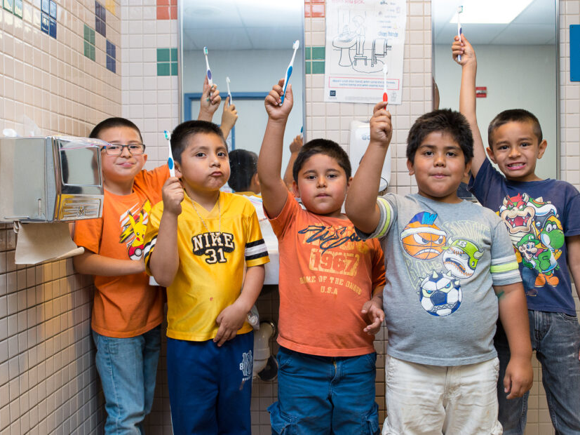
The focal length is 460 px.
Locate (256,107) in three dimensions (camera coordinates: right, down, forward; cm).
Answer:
(-13, -44, 187)

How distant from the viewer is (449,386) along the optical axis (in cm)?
116

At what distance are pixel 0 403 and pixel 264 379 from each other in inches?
37.3

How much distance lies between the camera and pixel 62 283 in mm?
1461

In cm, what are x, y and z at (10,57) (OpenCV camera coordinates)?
(-71, -41, 121)

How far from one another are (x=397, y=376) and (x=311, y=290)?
318 mm

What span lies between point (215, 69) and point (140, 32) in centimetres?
36

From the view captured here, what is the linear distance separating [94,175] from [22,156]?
169mm

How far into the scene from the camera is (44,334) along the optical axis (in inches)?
53.7

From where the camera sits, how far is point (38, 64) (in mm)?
1333

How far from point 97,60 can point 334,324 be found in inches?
50.8

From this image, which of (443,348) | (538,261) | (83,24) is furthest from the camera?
(83,24)

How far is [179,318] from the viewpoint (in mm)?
1359

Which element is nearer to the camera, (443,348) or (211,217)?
(443,348)

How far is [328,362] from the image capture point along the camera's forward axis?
1.28 m

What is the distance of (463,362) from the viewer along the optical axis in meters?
1.13

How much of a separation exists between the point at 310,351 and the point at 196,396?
36 cm

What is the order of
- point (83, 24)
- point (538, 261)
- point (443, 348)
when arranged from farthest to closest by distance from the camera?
point (83, 24), point (538, 261), point (443, 348)

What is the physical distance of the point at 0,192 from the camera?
44.1 inches

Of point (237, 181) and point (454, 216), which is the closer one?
point (454, 216)

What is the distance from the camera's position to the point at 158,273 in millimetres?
1271

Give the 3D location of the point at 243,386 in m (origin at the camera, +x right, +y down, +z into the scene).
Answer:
(-0.14, 0.50, 1.39)

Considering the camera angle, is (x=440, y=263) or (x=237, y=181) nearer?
(x=440, y=263)
